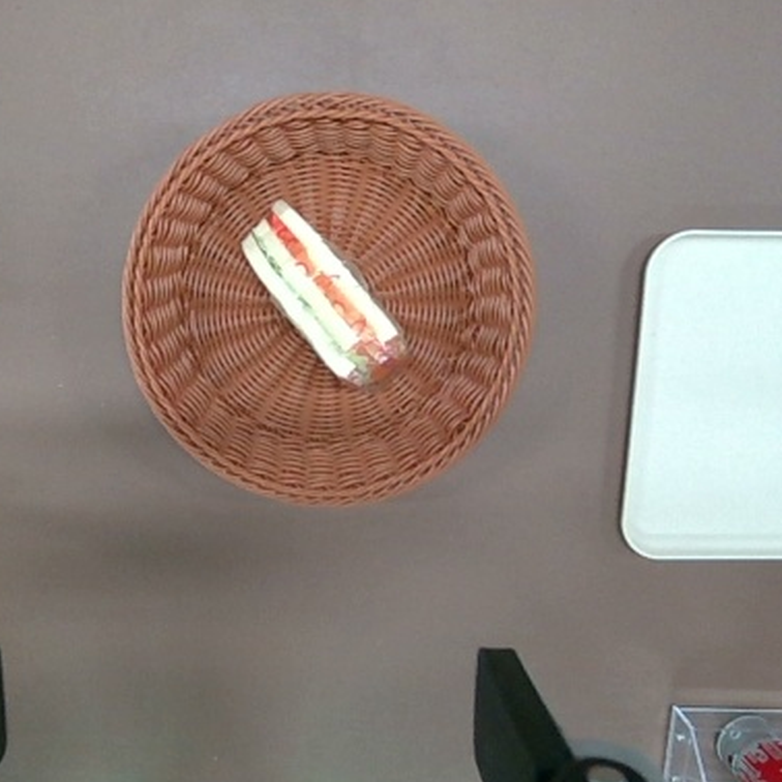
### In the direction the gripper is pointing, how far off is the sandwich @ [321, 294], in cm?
Approx. 38.0 cm.

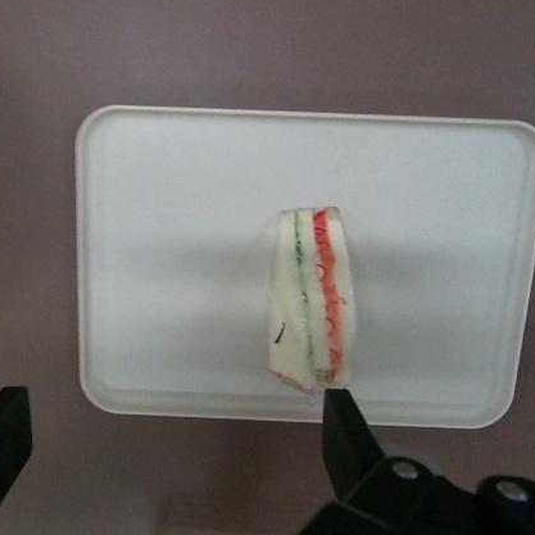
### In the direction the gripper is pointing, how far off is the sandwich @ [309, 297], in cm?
Approx. 20.3 cm.

